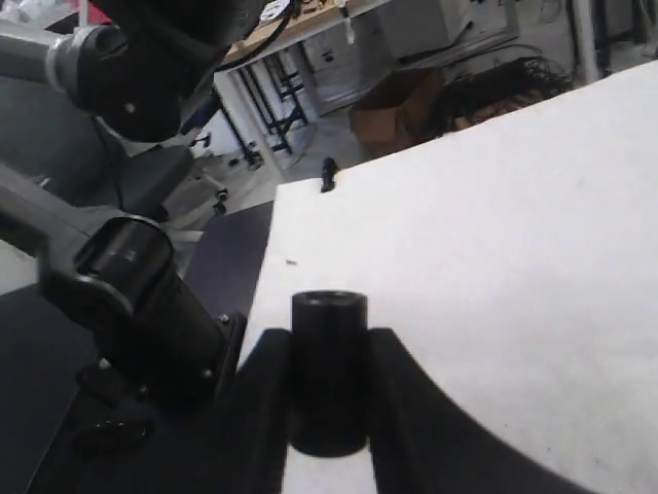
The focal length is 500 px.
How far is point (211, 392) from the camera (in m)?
0.470
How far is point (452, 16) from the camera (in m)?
2.536
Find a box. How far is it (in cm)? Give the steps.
Location: (389, 117)
Endpoints: (362, 144), (442, 75)
Apparent size = sqrt((442 - 362)^2 + (144 - 75)^2) = 106 px
Physical size: about 43.1 cm
Depth = focal length * physical size / apparent size = 500 * 43.1 / 106 = 203.3 cm
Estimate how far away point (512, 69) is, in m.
1.938
